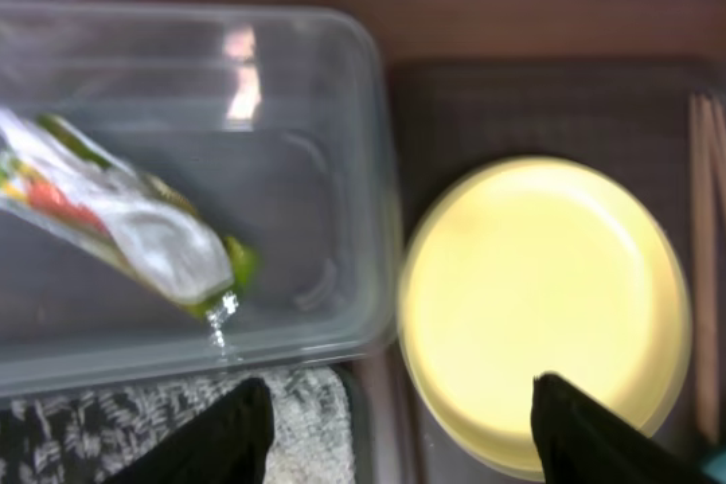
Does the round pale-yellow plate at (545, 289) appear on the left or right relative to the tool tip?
right
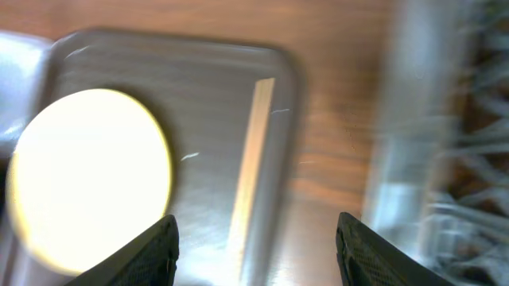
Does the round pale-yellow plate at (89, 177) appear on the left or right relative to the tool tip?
left
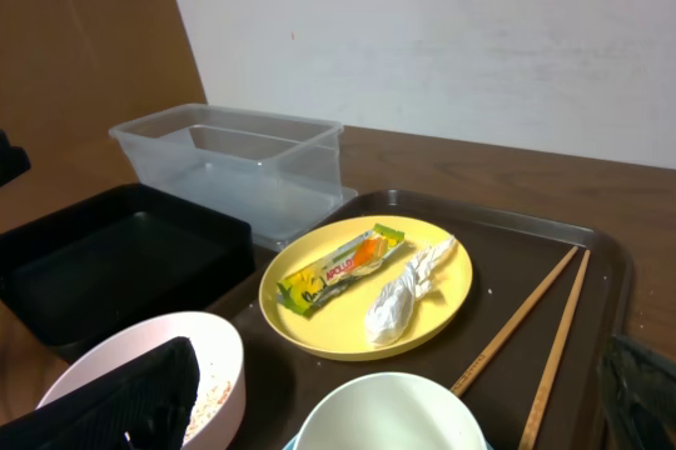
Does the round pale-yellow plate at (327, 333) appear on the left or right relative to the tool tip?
left
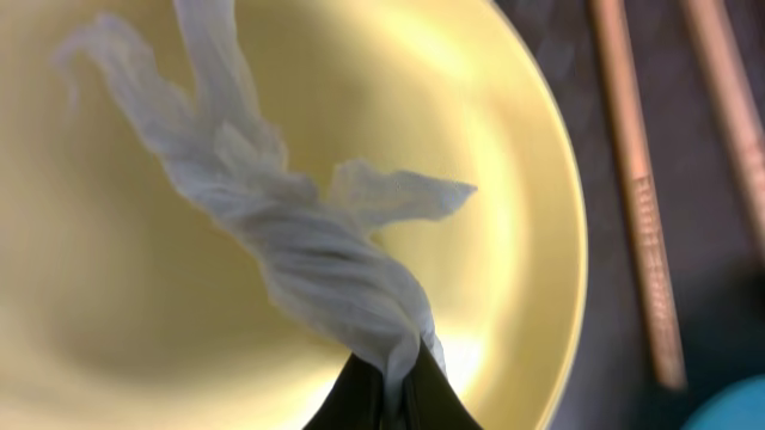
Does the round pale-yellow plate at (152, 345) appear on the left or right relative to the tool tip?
left
